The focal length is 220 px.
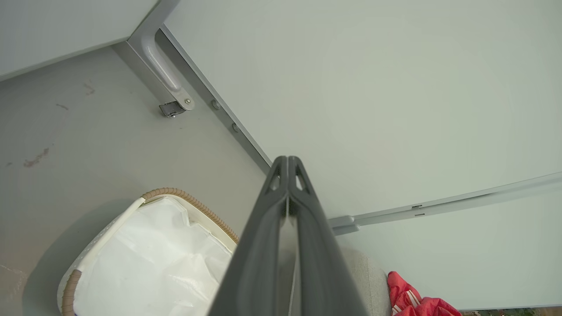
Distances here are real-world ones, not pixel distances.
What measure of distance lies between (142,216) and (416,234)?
99.1cm

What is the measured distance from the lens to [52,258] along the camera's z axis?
1.049ft

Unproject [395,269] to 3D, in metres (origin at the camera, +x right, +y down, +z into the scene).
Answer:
(0.586, 0.610, 1.070)

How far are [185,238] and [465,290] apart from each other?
4.722 feet

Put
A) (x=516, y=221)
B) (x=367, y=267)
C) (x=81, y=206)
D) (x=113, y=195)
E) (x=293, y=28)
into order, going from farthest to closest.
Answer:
(x=516, y=221), (x=367, y=267), (x=293, y=28), (x=113, y=195), (x=81, y=206)

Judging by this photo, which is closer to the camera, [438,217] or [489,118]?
[489,118]

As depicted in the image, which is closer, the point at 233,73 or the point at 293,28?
the point at 293,28

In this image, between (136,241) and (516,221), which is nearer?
(136,241)

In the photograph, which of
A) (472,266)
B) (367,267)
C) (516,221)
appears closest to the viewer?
(367,267)

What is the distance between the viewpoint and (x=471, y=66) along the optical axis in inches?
18.45

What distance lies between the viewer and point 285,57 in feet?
1.83

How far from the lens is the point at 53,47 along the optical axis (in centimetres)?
31.0

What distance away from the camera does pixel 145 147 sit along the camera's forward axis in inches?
19.97

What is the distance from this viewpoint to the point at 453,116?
555 mm

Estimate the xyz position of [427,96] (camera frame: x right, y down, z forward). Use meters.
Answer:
(0.373, -0.138, 0.538)

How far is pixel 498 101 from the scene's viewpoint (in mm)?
499

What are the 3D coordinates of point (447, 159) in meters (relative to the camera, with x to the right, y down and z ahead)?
(0.508, 0.027, 0.642)

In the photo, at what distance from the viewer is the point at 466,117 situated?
21.55 inches

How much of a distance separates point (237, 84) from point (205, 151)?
0.23 m

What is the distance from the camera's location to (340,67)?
1.788 feet

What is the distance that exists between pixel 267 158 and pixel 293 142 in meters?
0.13

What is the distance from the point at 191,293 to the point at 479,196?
0.92m

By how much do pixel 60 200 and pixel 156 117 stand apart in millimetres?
274
